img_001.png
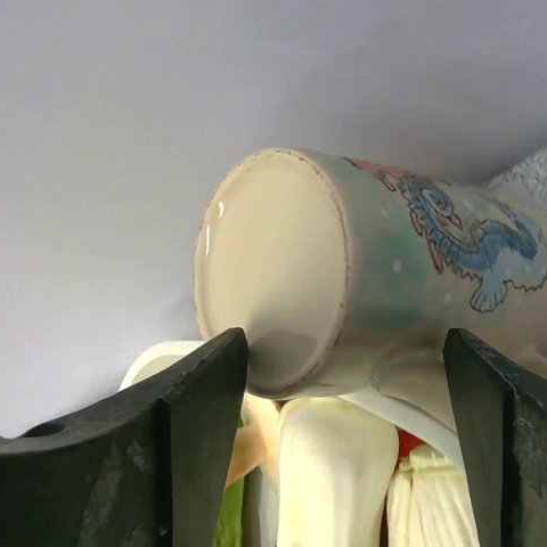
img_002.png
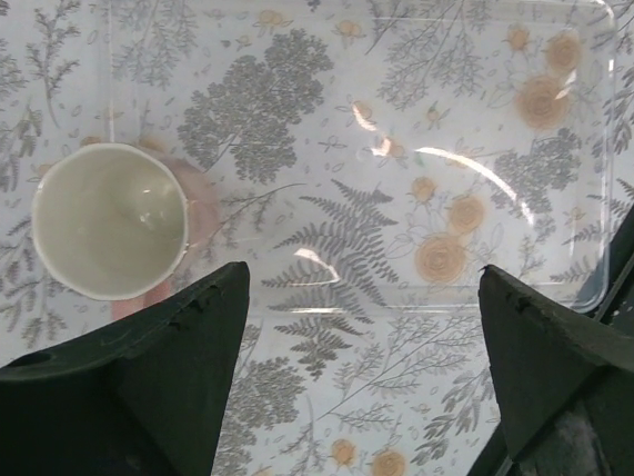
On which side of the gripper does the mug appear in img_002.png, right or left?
Left
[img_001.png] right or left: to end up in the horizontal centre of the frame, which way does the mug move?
Left
